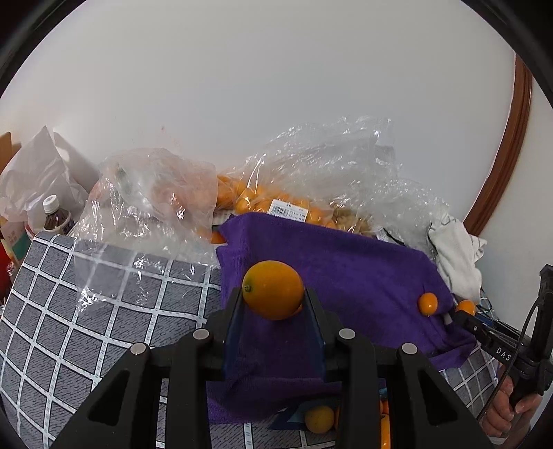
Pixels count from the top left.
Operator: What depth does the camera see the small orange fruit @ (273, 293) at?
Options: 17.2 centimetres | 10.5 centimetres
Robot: 10.5 centimetres
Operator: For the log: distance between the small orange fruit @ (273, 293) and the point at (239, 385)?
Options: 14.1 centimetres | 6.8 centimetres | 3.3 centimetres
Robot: 6.8 centimetres
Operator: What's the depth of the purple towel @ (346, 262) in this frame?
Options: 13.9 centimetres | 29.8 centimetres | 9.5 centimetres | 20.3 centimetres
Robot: 29.8 centimetres
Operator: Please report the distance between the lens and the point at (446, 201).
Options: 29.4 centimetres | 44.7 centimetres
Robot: 44.7 centimetres
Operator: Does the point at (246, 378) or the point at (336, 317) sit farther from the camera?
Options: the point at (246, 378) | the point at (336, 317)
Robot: the point at (246, 378)
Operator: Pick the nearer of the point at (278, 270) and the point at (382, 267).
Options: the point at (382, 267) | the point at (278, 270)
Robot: the point at (278, 270)
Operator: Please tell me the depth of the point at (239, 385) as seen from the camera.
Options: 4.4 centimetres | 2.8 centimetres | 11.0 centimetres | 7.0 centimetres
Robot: 11.0 centimetres
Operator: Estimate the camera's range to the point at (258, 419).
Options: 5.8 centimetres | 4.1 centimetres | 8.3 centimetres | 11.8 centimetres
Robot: 11.8 centimetres
